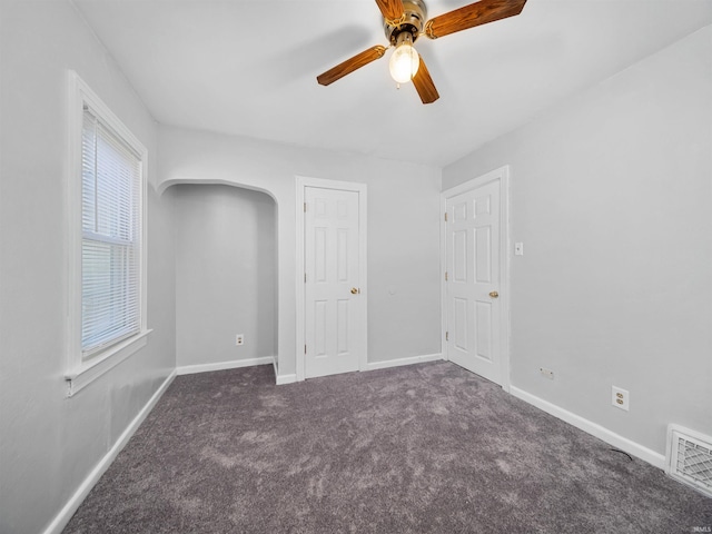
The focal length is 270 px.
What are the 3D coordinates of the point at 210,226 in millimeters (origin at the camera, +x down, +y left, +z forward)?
(-470, 1681, 3166)

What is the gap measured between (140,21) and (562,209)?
296 cm

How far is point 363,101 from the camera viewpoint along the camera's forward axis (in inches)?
83.1

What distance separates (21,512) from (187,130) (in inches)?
104

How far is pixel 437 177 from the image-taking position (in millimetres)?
3439

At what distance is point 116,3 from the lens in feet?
4.37

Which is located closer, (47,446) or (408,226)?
(47,446)

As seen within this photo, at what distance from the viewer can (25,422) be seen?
104cm

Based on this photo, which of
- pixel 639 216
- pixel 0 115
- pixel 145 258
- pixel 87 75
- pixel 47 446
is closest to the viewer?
pixel 0 115

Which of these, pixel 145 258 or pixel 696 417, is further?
pixel 145 258

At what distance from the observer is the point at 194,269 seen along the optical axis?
311 cm

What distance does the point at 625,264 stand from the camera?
5.83 ft

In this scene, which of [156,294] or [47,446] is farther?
[156,294]

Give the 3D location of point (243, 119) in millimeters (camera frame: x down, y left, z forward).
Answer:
(-1270, 973, 2355)

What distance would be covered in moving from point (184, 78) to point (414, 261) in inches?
105

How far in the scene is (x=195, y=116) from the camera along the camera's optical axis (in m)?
2.30

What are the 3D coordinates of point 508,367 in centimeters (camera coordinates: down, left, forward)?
(94, -142, 254)

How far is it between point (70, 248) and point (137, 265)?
82cm

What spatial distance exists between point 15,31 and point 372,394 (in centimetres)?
292

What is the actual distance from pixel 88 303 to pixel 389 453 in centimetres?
196

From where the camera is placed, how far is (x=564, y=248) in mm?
2129

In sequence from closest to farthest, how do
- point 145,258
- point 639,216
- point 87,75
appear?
point 87,75, point 639,216, point 145,258

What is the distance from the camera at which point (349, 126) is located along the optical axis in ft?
8.15
